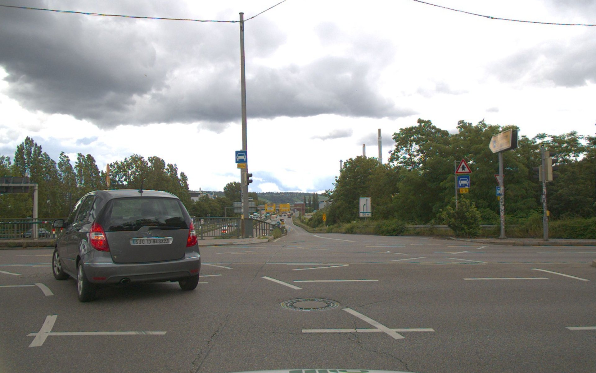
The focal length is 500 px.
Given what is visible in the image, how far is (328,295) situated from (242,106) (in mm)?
21420

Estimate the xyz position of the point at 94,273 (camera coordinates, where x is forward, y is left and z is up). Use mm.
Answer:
(6584, 2741, -1128)

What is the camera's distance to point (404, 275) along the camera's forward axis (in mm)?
9354

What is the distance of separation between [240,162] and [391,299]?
18.5 meters

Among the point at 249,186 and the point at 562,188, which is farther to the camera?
the point at 562,188

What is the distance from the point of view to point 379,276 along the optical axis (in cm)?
922

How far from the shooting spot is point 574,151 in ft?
126

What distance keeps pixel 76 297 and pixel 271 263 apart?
16.0ft

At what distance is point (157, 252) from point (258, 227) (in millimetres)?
23000

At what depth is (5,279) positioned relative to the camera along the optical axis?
9788mm

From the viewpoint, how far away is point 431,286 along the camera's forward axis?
27.0 ft

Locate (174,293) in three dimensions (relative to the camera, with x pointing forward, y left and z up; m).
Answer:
(7.71, 1.98, -1.61)

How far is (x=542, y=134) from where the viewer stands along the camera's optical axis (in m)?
40.2

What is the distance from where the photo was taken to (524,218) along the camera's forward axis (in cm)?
3083

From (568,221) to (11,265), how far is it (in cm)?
2742

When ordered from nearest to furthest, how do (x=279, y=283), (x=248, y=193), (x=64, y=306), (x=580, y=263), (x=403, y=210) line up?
1. (x=64, y=306)
2. (x=279, y=283)
3. (x=580, y=263)
4. (x=248, y=193)
5. (x=403, y=210)

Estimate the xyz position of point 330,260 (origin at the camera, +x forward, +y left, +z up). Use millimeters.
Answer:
(12293, -673, -1810)

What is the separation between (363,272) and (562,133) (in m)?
36.5

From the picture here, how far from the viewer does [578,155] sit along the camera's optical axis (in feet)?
128

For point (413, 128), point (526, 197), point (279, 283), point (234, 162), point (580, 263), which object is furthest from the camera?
point (413, 128)

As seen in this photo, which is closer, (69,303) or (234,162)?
(69,303)

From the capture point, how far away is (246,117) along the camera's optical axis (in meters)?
27.9
